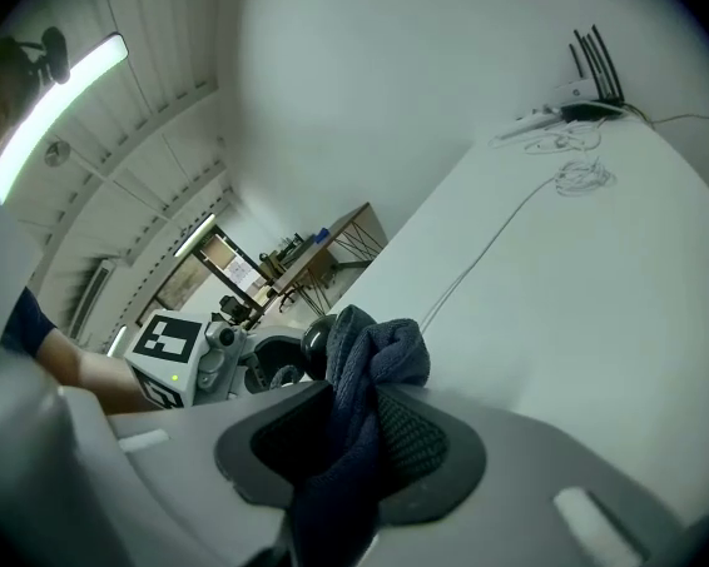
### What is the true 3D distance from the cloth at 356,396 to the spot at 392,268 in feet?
1.0 feet

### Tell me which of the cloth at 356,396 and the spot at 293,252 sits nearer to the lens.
It looks like the cloth at 356,396 is nearer.

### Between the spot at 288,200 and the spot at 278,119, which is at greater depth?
The spot at 288,200 is further away.

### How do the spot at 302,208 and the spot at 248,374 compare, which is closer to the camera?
The spot at 248,374, I think.

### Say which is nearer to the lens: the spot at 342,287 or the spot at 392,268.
I'd say the spot at 392,268.

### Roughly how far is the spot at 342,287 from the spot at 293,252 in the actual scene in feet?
It comes to 3.2 feet.

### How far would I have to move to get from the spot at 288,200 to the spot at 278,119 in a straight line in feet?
I'd say 3.6 feet.

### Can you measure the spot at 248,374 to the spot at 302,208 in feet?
I get 7.6 feet.

